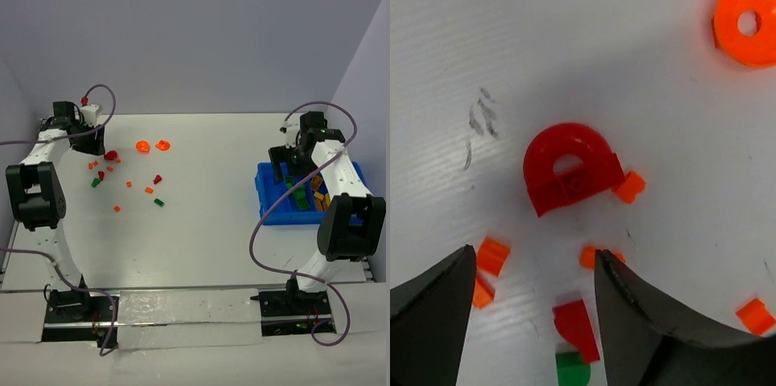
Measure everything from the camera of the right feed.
Operator: fingers to the green brick at [571, 383] how far
Report lengths in mm. Return JSON.
Robot: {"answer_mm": 106}
Operator: Based on this wrist cam shot, is the red brick at [576, 327] left of where the TCP is now? Return JSON.
Robot: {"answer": false}
